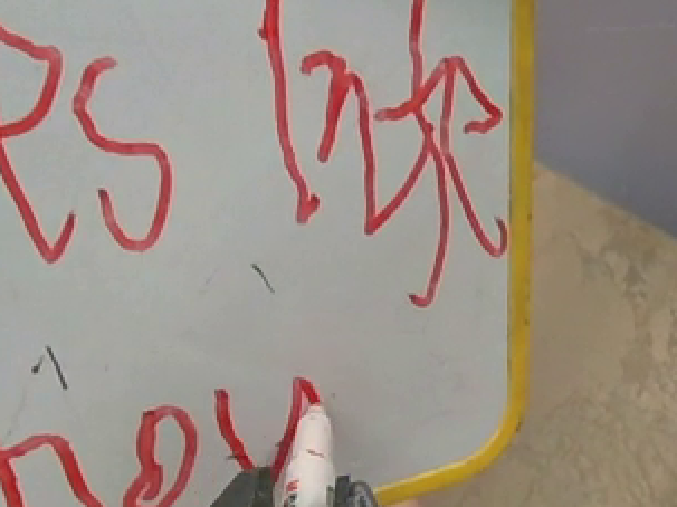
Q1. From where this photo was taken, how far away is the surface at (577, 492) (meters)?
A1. 0.450 meters

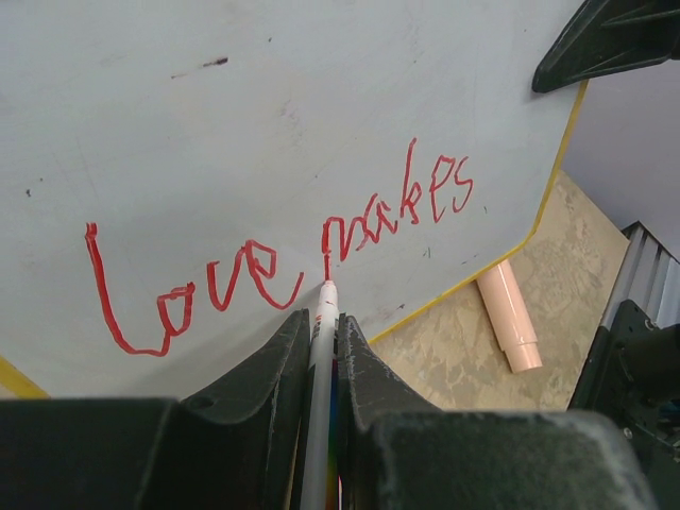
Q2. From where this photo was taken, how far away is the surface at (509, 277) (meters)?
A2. 0.365 meters

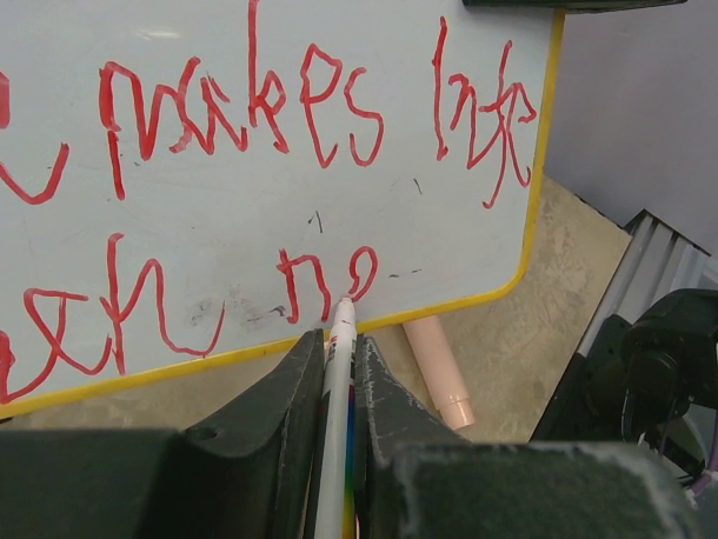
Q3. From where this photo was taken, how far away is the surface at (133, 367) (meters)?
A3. 0.174 meters

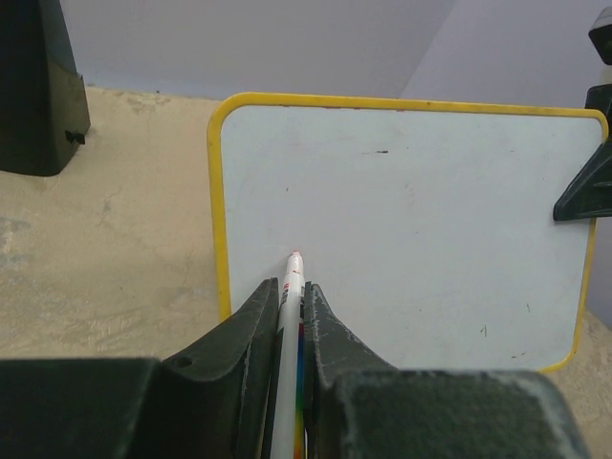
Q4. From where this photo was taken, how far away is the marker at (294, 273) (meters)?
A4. 0.164 meters

